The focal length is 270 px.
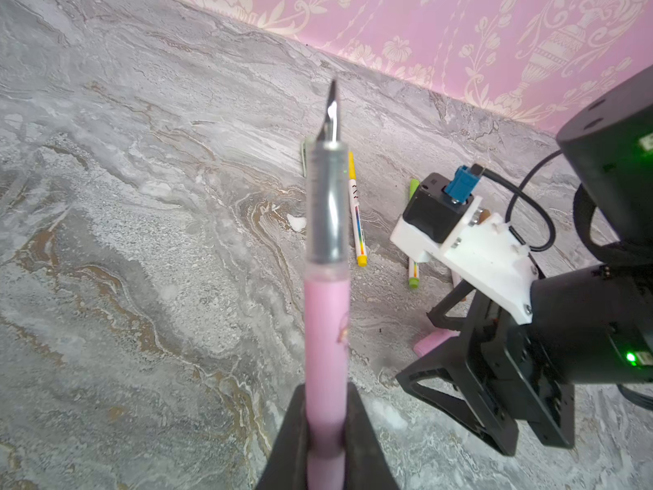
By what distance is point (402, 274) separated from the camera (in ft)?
0.97

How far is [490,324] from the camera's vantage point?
16.0 centimetres

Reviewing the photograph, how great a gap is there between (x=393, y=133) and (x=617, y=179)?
32.7cm

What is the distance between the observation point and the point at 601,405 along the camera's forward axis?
305 mm

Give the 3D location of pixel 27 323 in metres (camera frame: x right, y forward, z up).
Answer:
(-0.192, 0.179, -0.047)

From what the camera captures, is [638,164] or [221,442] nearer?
[638,164]

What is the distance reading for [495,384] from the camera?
15.3 centimetres

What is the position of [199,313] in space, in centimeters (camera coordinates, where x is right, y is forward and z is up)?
(-9.8, 21.4, -4.9)

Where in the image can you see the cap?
[433,343]

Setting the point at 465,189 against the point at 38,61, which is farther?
the point at 38,61

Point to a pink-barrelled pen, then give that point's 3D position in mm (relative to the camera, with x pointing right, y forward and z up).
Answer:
(327, 322), at (0, 64, -17)

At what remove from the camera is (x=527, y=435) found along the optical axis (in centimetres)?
25.9

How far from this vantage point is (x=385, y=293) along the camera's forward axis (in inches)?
10.93

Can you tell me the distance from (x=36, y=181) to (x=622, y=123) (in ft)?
1.17

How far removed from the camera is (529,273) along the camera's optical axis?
0.573ft

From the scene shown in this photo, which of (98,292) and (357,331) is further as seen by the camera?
(357,331)

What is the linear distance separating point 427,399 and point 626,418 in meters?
0.29

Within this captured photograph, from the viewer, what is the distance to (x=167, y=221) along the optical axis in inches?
9.35

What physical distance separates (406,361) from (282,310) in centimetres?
12.1
